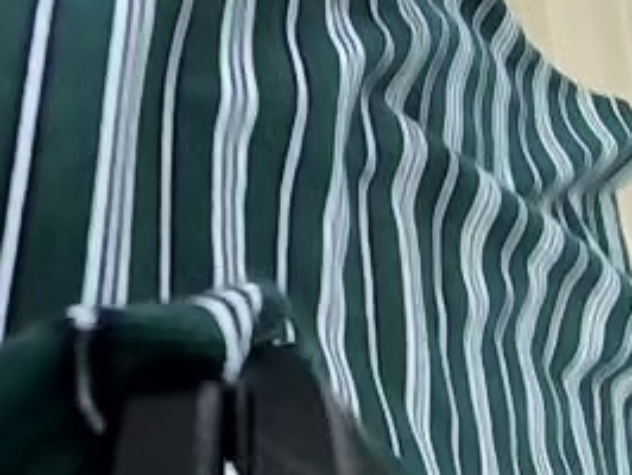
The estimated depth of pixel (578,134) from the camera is 371 mm.
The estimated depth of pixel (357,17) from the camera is 261 mm.
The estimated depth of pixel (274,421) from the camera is 71 mm.
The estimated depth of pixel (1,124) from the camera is 143 mm.
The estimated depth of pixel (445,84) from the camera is 298 mm.
